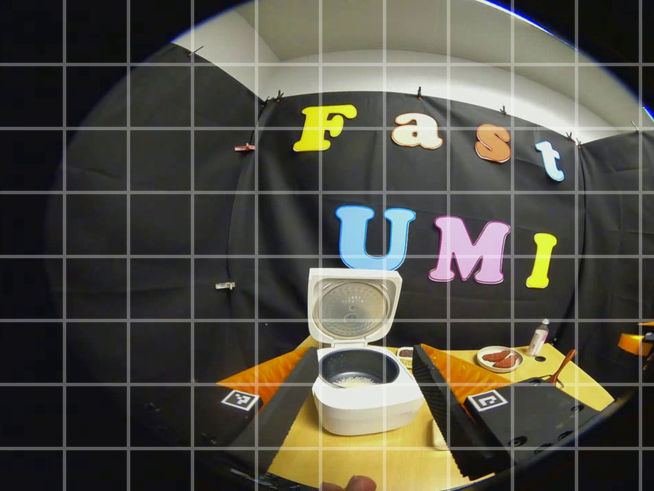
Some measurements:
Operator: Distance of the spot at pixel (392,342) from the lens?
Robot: Its depth is about 84.8 cm.
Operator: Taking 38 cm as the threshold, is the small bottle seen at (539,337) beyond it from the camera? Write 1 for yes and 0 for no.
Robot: 1
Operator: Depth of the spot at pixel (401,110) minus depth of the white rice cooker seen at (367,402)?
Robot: 53.0 cm farther.
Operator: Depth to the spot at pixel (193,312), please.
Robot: It's about 74.5 cm away.
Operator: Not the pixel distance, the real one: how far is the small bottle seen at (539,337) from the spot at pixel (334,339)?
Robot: The distance is about 82.7 cm.
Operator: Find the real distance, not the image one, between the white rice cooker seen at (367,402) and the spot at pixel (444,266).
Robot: About 69.0 cm.
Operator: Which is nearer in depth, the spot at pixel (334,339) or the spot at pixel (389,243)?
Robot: The spot at pixel (334,339).
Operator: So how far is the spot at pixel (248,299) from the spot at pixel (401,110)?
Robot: About 127.3 cm apart.
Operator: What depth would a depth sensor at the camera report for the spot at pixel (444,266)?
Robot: 79.1 cm from the camera.
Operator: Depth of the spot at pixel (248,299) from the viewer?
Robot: Looks like 99.0 cm.
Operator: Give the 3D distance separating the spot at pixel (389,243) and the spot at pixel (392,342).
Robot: My estimate is 50.1 cm.
